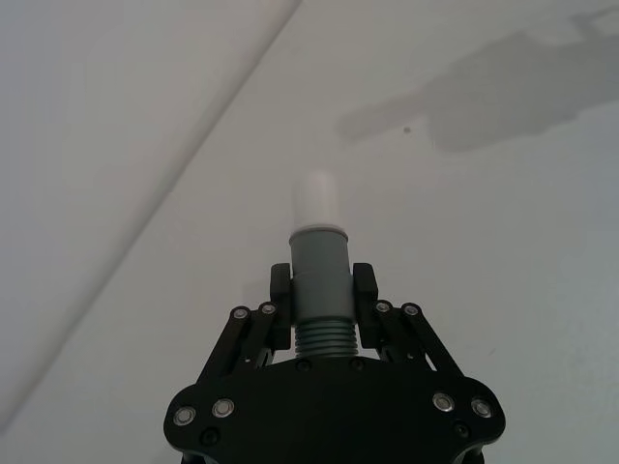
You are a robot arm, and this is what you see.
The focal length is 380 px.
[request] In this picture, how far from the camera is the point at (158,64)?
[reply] roughly 26.4 cm
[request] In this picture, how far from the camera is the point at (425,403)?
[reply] roughly 9.8 cm
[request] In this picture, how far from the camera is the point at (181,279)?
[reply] roughly 22.8 cm
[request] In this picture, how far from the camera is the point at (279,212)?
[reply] roughly 24.4 cm
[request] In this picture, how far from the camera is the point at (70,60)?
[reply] roughly 20.9 cm
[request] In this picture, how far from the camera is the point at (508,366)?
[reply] roughly 17.9 cm
